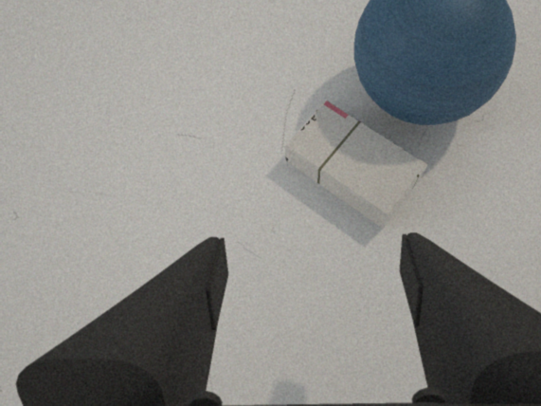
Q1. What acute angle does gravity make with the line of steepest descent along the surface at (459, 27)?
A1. Roughly 65 deg.

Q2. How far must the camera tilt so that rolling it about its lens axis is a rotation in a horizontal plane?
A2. Roughly 22 deg.

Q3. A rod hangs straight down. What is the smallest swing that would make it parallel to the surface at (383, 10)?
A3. Roughly 41 deg.

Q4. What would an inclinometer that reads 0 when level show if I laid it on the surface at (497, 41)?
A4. Roughly 49 deg.

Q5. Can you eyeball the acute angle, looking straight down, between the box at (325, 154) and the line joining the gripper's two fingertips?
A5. Roughly 39 deg.

